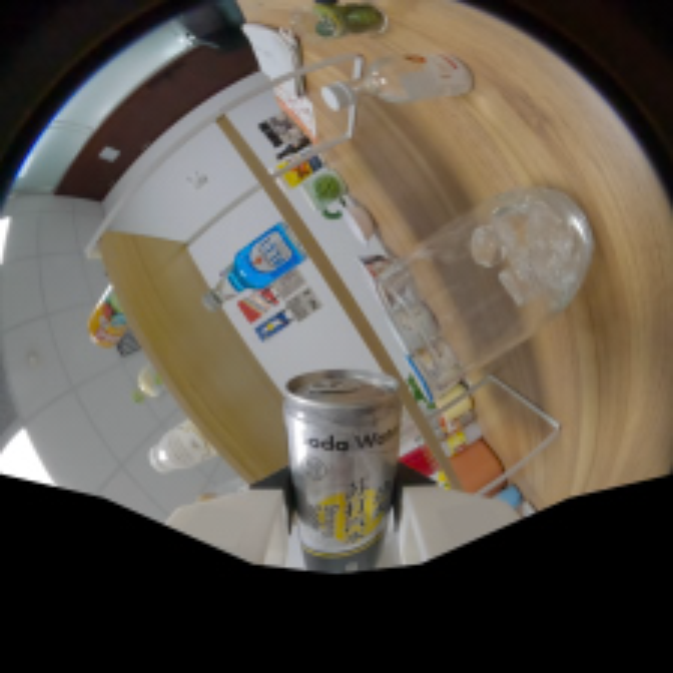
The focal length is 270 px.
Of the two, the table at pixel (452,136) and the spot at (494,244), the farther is the table at pixel (452,136).
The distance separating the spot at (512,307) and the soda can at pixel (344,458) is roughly 87 mm.
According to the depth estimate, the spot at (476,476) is 597 mm from the camera.
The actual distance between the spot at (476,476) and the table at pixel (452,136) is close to 780 mm.
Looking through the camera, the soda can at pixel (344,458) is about 89 mm away.
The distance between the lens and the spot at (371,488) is 93 mm.
